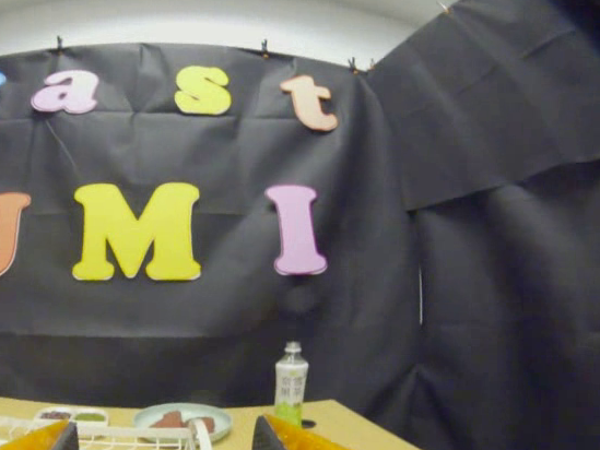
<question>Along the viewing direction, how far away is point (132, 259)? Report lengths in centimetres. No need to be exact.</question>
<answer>Its depth is about 85 cm.</answer>
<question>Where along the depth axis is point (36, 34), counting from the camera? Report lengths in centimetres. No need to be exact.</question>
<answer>96 cm or so.</answer>
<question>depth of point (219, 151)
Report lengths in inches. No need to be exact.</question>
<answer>It's about 42 in away.</answer>
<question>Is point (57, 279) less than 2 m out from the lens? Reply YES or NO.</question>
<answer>YES</answer>
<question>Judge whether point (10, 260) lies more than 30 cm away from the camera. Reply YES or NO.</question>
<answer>YES</answer>
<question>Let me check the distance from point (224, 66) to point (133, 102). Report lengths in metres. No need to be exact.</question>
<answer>Roughly 0.41 m.</answer>
